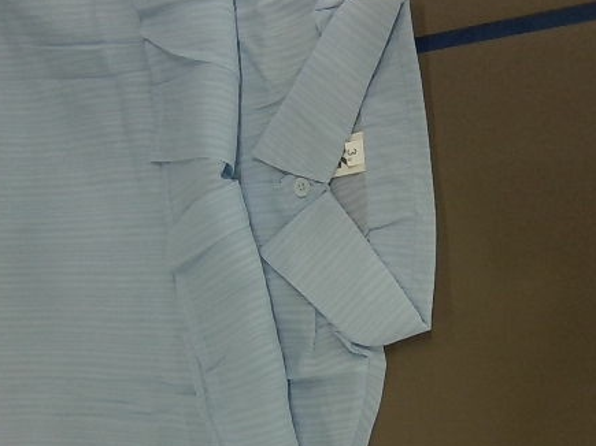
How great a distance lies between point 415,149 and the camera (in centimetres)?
37.7

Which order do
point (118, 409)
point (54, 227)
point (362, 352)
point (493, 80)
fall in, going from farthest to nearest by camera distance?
point (54, 227) > point (118, 409) > point (362, 352) > point (493, 80)

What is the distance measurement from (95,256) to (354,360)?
0.709 ft

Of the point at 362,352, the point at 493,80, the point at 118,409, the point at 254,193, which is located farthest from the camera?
the point at 118,409

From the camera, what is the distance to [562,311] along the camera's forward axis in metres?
0.334

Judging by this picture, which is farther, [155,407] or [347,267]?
[155,407]

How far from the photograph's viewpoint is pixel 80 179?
495 mm

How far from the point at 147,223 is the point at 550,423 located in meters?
0.296

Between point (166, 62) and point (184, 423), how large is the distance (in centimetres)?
25.6

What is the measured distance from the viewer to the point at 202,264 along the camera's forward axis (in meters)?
0.436

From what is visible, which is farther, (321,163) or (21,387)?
(21,387)

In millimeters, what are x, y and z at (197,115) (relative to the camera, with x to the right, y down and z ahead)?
(-68, -74, 444)

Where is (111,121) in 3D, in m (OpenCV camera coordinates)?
(-0.138, -0.076, 0.485)

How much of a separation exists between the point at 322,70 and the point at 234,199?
0.334 feet

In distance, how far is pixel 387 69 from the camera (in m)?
0.389

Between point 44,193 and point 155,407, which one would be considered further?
point 44,193

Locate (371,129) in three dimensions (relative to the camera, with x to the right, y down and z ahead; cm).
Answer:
(4.6, -5.8, 39.0)

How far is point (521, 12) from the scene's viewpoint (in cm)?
35.4

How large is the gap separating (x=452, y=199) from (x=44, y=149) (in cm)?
32.7

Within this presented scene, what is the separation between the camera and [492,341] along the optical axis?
350 millimetres

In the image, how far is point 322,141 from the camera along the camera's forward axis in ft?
1.328

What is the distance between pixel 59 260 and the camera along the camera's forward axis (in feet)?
1.633

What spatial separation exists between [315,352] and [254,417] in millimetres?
61
